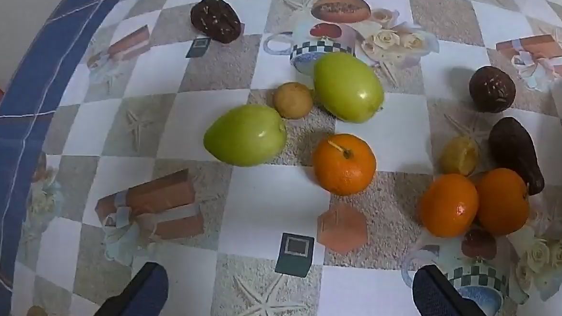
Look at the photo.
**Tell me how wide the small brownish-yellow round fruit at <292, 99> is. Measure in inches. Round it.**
1 in

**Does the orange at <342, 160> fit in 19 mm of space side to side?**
no

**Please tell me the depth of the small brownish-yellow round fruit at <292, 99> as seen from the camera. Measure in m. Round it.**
0.19 m

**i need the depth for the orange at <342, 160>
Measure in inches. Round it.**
6 in

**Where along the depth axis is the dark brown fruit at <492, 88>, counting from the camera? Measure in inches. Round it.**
6 in

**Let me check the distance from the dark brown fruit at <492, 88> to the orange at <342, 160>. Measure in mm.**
122 mm

